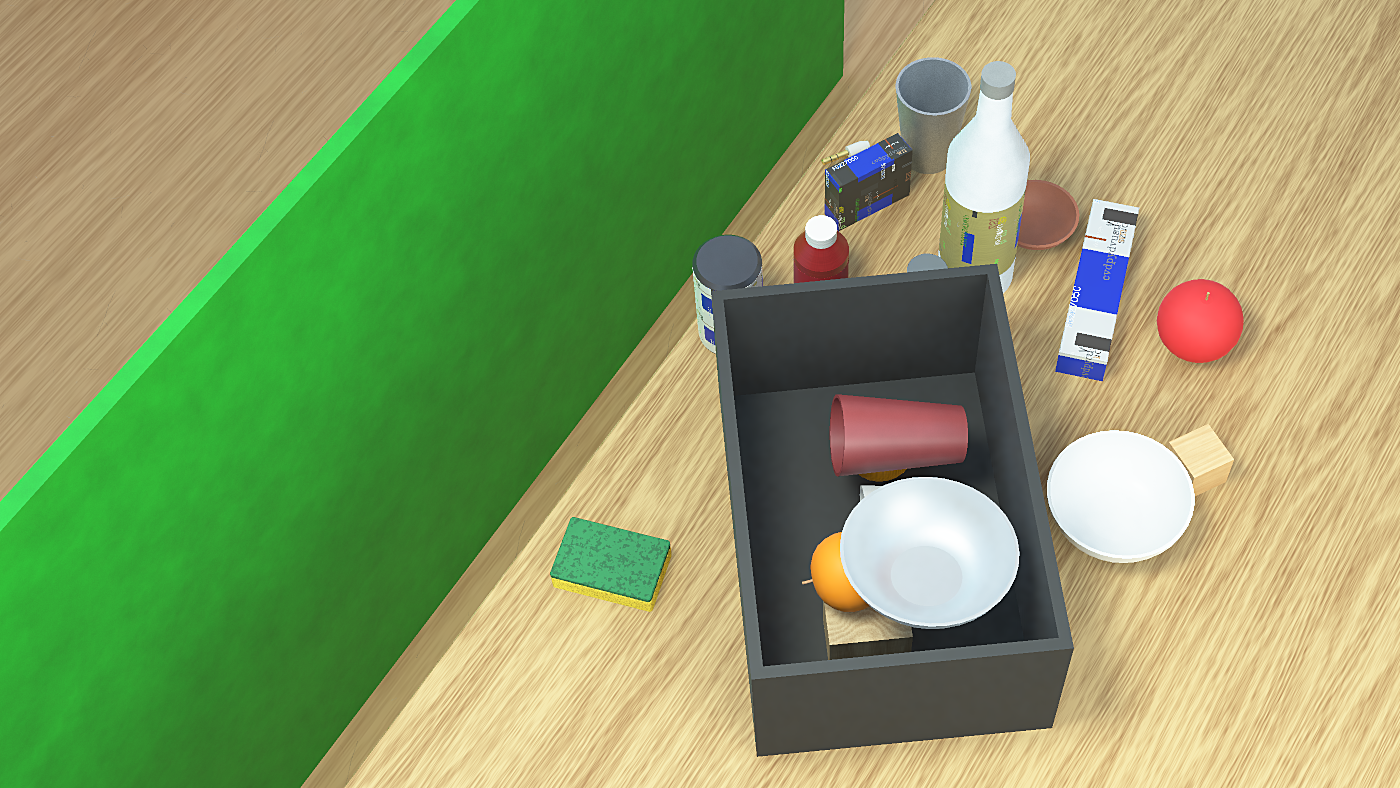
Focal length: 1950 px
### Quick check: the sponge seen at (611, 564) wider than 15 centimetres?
No

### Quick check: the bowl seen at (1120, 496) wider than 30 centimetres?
No

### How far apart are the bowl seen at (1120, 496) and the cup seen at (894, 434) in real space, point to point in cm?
approx 25 centimetres

